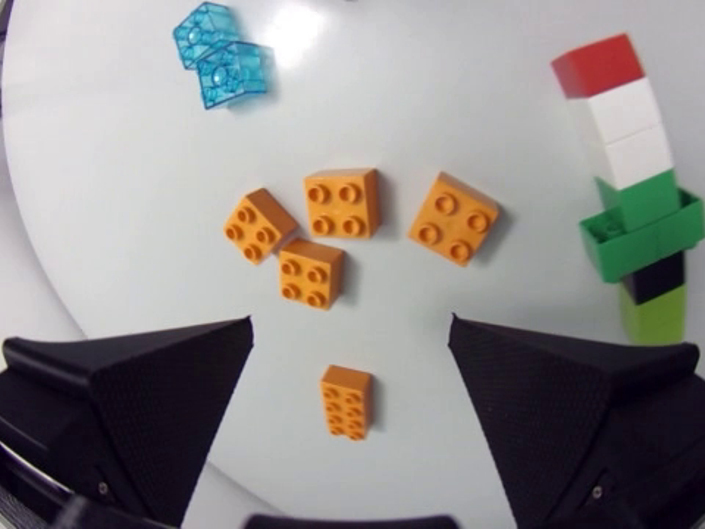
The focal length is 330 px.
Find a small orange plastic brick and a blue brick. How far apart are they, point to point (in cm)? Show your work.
Small orange plastic brick: at (457, 215), depth ≈ 14.1 cm
Blue brick: at (232, 75), depth ≈ 15.4 cm
Gap across the image ≈ 13.3 cm
Depth gap = 15.4 − 14.1 = 1.3 cm
Total distance = √(gap across the image² + depth gap²) = √(13.3² + 1.3²) = 13.4 cm
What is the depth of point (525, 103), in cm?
12.7
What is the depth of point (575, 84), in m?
0.099
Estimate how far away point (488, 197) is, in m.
0.148
